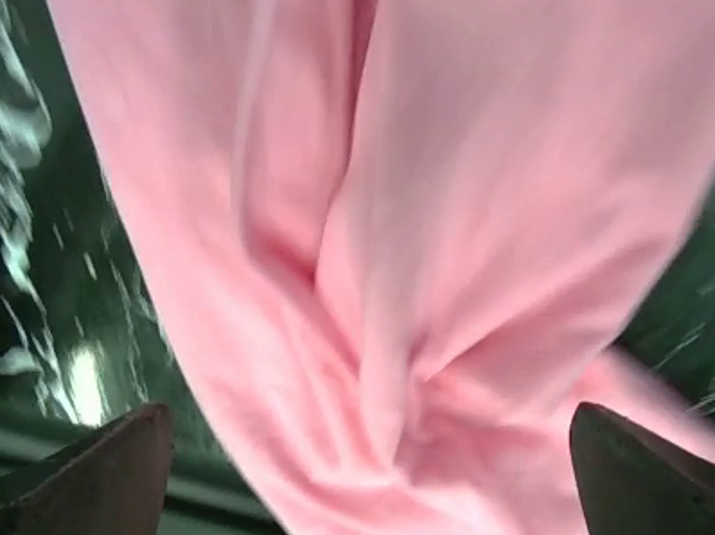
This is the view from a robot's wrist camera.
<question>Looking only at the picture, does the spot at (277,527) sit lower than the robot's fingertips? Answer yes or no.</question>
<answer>yes</answer>
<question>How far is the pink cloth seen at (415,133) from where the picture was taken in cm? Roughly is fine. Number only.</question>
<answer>21</answer>
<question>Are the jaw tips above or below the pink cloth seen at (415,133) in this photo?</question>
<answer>below</answer>
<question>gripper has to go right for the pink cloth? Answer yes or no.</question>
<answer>yes</answer>
